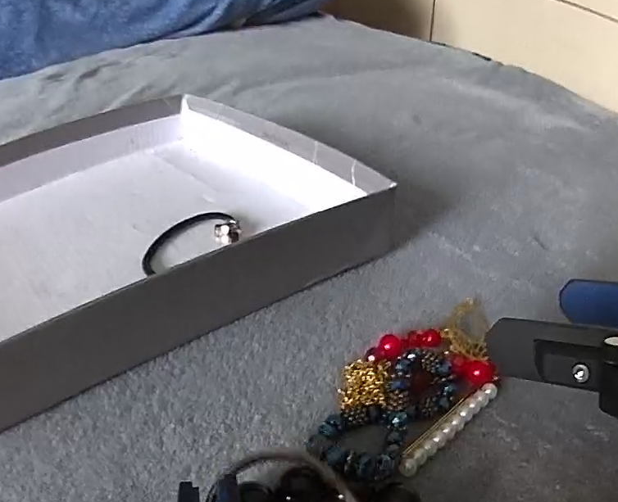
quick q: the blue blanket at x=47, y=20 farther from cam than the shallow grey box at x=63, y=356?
Yes.
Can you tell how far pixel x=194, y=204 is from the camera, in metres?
It's 0.272 metres away.
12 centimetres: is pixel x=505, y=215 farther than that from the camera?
Yes.
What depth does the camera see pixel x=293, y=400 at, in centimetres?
Somewhere near 16.4 centimetres.
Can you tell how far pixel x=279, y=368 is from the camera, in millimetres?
Its depth is about 176 millimetres.
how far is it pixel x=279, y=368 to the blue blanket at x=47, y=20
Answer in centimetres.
Roughly 88.3 centimetres in a straight line.
